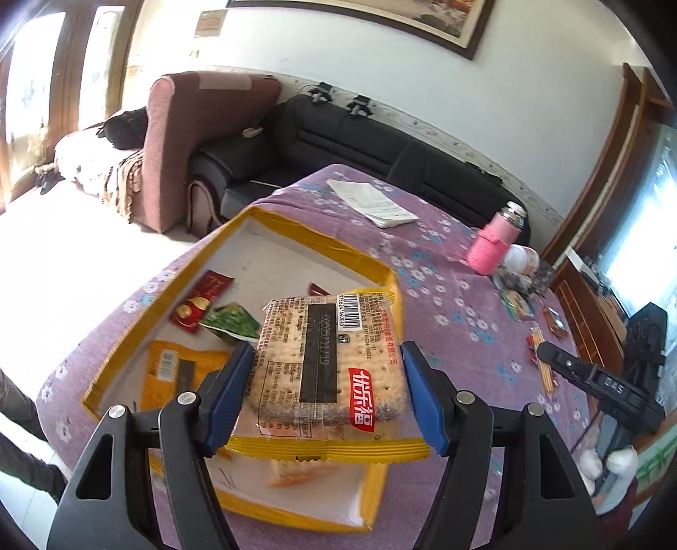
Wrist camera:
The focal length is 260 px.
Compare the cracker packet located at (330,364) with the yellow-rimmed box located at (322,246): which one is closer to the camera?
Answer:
That would be the cracker packet.
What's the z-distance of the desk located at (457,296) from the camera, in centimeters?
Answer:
Depth: 43.4 centimeters.
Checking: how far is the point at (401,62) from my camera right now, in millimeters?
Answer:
Roughly 1208 millimeters.
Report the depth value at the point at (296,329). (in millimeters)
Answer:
Maybe 119 millimeters.
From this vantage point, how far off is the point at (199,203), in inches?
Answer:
50.4 inches from the camera.
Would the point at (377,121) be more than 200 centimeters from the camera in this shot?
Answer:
No
